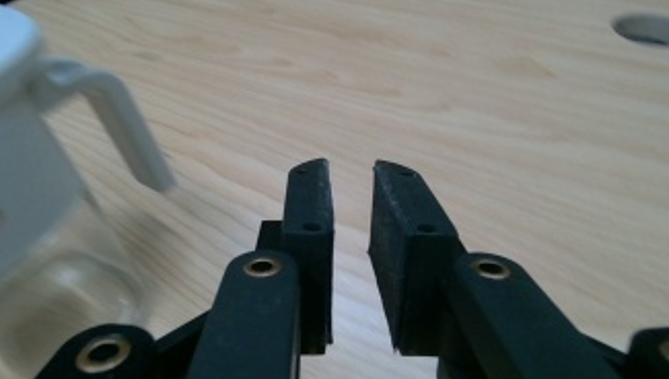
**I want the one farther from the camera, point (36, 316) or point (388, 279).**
point (36, 316)

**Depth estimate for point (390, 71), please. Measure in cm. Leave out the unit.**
31.0

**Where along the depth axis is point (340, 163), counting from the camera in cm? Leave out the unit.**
24.7

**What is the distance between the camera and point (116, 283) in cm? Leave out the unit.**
19.8

